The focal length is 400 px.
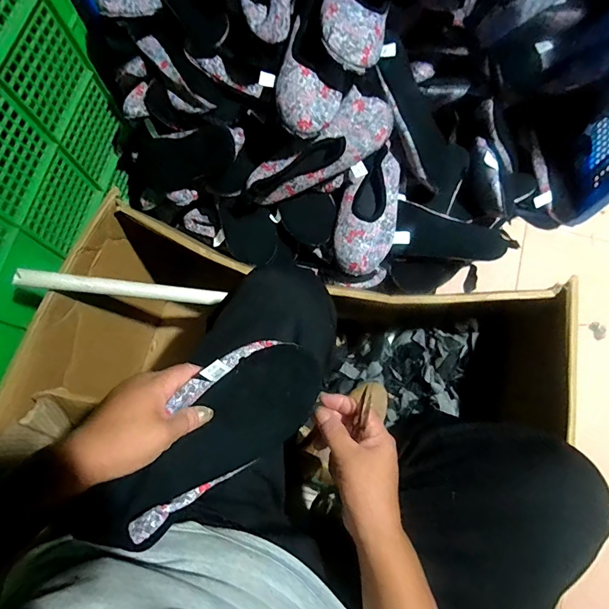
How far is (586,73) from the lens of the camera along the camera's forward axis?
78.0 centimetres

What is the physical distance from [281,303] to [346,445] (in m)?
0.15

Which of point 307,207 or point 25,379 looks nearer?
point 25,379

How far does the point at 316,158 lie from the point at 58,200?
450 mm

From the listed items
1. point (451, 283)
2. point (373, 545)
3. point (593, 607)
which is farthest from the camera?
point (593, 607)

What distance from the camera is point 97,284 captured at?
0.60 meters

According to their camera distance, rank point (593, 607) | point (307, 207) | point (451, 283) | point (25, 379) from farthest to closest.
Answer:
point (593, 607), point (451, 283), point (307, 207), point (25, 379)

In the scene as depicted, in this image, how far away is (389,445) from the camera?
382 mm

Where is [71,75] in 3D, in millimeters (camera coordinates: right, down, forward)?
(-389, -382, 670)

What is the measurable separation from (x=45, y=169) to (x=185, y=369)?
0.50 m

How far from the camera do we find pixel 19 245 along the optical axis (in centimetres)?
63.6

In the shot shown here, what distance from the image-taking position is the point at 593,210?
2.807 ft

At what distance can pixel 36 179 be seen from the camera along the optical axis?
64.4 cm

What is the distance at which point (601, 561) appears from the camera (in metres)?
1.02

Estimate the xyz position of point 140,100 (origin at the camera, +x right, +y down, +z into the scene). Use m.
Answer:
(-0.281, -0.349, 0.686)

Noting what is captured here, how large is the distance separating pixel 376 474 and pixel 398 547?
60 millimetres

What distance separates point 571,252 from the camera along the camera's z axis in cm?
92.0

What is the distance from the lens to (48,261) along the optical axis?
27.52 inches

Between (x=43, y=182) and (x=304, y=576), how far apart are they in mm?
684

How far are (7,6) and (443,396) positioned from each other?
886 mm

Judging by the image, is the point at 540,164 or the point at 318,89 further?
the point at 540,164

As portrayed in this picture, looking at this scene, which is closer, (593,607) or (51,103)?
(51,103)

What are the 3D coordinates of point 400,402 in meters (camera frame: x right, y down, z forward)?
(0.188, 0.192, 0.787)
